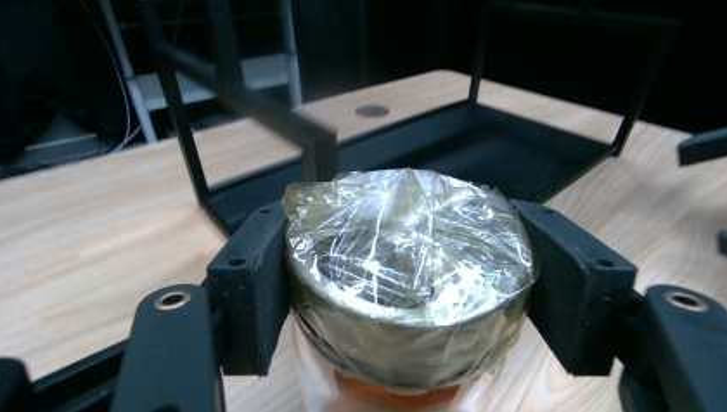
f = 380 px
Which one is deeper in the image, the spot at <61, 334> or the spot at <599, 222>?
Answer: spot at <599, 222>
I'd like the distance from the camera to the spot at <241, 260>. Measure in m. Round it. Leave out the unit.
Answer: 0.07
Depth comparison between the spot at <149, 167> and the spot at <177, 296>: which is farther?
Answer: spot at <149, 167>
What's the distance to the spot at <669, 319> from the camera position? Measure in m. Round it. Leave out the unit.
Answer: 0.06
